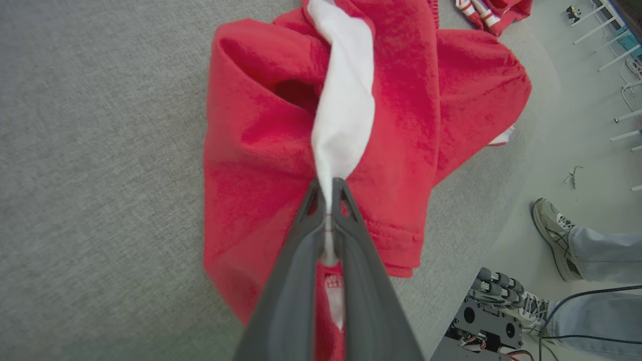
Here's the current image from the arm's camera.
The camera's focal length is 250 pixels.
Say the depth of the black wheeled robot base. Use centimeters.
~38.5 centimeters
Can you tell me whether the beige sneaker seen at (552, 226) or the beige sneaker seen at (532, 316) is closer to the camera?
the beige sneaker seen at (532, 316)
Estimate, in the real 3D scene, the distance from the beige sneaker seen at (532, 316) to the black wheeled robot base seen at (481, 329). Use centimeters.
~31.1 centimeters
